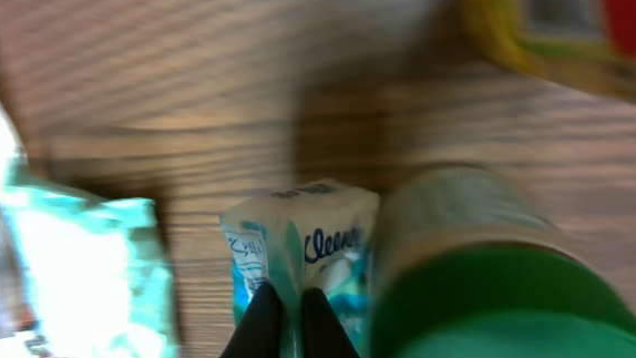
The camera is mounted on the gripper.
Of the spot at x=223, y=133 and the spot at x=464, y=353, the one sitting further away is the spot at x=223, y=133.
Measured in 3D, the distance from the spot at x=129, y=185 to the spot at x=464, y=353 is 6.2 inches.
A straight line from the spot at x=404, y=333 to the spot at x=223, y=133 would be 4.2 inches long.
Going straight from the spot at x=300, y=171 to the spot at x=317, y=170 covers 0.3 inches.
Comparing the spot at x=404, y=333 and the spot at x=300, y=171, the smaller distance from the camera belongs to the spot at x=404, y=333.
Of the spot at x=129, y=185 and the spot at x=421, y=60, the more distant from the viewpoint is the spot at x=129, y=185.
